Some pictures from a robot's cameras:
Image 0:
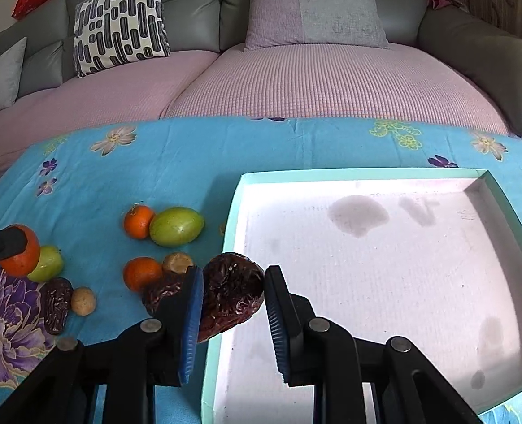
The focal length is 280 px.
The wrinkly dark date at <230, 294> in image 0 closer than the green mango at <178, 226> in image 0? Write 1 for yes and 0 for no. 1
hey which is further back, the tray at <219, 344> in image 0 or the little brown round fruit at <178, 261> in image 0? The little brown round fruit.
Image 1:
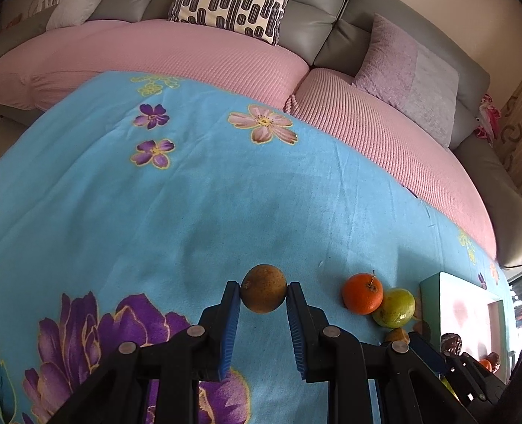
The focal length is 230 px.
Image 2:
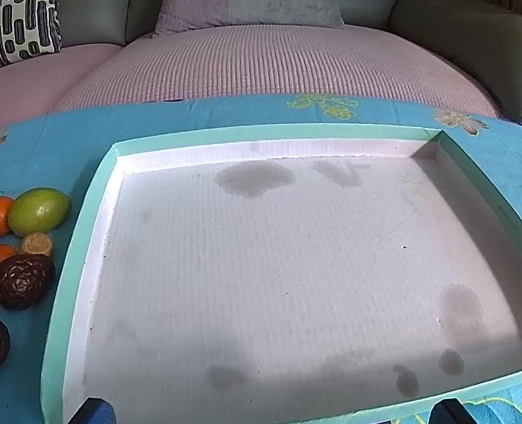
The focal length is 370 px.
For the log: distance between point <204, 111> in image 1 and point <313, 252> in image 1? 0.204 m.
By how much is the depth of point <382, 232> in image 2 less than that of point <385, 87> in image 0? 0.187 m.
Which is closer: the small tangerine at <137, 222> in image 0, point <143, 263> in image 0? Point <143, 263> in image 0.
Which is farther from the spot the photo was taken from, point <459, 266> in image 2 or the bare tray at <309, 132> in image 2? The bare tray at <309, 132> in image 2.
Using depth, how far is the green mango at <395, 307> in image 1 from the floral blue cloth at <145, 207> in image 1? 0.224 m.
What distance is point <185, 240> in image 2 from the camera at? 0.233 m.
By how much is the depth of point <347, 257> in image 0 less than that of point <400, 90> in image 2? 0.264 m.
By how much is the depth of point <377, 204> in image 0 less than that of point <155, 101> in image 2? 0.210 m.
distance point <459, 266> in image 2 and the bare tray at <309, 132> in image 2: 0.157 m.
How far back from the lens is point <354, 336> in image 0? 0.176 m.
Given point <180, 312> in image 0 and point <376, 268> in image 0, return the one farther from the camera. Point <376, 268> in image 0.
